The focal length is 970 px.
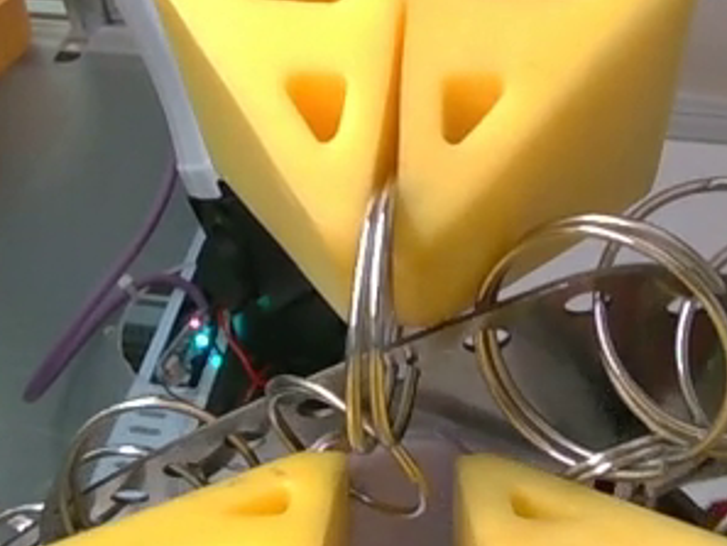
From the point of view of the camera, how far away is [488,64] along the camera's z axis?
75mm

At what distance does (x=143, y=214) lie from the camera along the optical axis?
25.88 inches

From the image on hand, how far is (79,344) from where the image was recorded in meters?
0.573

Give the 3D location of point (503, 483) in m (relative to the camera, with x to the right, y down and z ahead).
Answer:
(0.012, 0.018, 0.085)

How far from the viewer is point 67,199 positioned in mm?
672

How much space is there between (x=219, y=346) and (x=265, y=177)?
493mm

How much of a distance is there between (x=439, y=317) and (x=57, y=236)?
605 mm

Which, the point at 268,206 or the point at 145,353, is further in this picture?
the point at 145,353

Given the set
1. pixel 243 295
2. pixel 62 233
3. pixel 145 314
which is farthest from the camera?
pixel 62 233

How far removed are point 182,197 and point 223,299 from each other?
18.7 cm

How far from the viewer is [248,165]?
84 mm

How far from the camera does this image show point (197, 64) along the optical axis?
84mm

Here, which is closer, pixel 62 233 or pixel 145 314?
pixel 145 314

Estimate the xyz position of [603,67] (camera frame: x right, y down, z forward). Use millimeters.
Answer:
(19, -16, 75)

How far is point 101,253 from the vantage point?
63.8cm

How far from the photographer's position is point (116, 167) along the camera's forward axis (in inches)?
27.17
